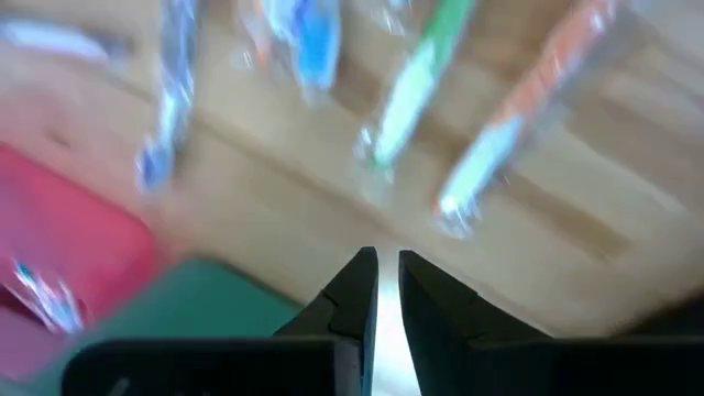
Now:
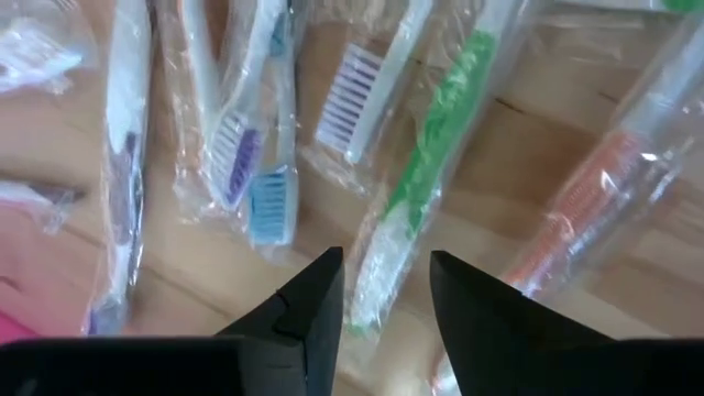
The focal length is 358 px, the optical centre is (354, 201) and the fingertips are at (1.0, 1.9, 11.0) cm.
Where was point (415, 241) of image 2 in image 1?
[432, 86]
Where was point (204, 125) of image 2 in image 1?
out of view
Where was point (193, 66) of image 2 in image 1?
out of view
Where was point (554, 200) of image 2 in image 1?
[549, 42]
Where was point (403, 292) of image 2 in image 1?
[417, 131]
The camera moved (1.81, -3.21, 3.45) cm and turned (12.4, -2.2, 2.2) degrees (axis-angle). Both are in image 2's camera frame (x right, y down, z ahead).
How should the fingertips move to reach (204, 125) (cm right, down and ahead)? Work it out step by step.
Same point in image 1: out of view, so can't triangulate
Estimated depth ~ 11.7 cm
Right of the camera = (x - centre x) * depth / focal length = (204 - 354) * 11.7 / 358 = -4.9 cm
Down from the camera = (y - centre y) * depth / focal length = (125 - 201) * 11.7 / 358 = -2.5 cm
Offset = (right, down, depth) - fingertips = (-4.9, -2.5, 11.7) - (1.0, 1.9, 11.0) = (-5.9, -4.4, 0.7) cm
Would the fingertips close on that exact spot? no
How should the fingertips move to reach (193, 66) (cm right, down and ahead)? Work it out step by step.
Same point in image 1: out of view, so can't triangulate
Estimated depth ~ 11.3 cm
Right of the camera = (x - centre x) * depth / focal length = (193 - 354) * 11.3 / 358 = -5.1 cm
Down from the camera = (y - centre y) * depth / focal length = (66 - 201) * 11.3 / 358 = -4.3 cm
Offset = (right, down, depth) - fingertips = (-5.1, -4.3, 11.3) - (1.0, 1.9, 11.0) = (-6.1, -6.2, 0.3) cm
Would the fingertips close on that exact spot? no
